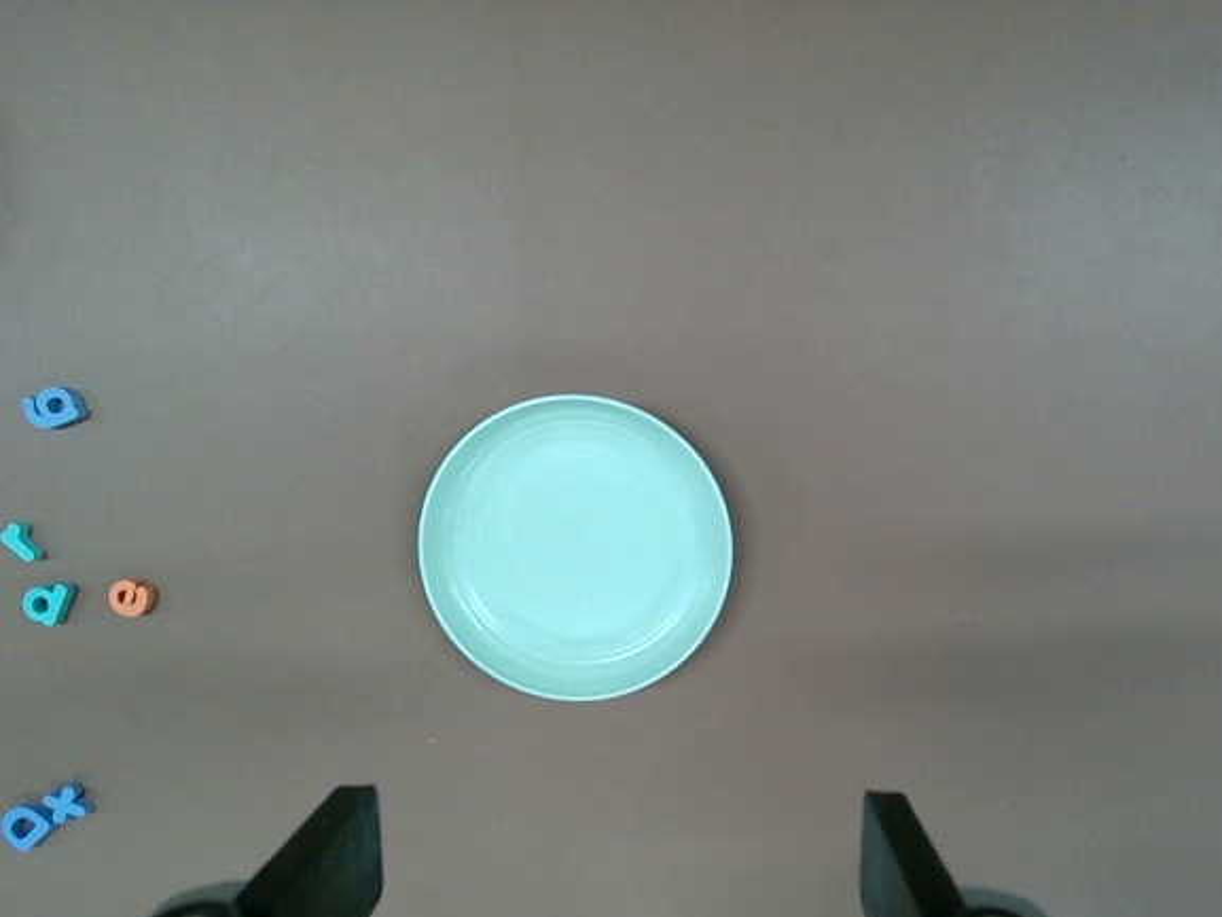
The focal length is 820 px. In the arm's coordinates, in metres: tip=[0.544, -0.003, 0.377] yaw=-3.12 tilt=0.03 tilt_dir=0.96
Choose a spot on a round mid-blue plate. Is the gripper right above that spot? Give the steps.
Round mid-blue plate: at (577, 538)
Going straight down, the gripper lands at: (672, 522)
Error right in the image ≈ -0.062 m
Error up in the image ≈ -0.011 m
Image right, in the arm's axes = (cos(yaw), sin(yaw)) = (cos(-3.12), sin(-3.12)) = (-1.000, -0.022)
Image up, in the arm's axes = (-sin(yaw), cos(yaw)) = (0.022, -1.000)
Move = error right * image right + error up * image up = -0.062 * (-1.000, -0.022) + (-0.011) * (0.022, -1.000) = (0.062, 0.012) m
Target = tip + move = (0.544, -0.003) + (0.062, 0.012) = (0.606, 0.009) m
Length of the move = sqrt(0.062^2 + 0.012^2) = 0.063 m
Lined up (within 0.02 m)? 0.063 >= 0.02, so no
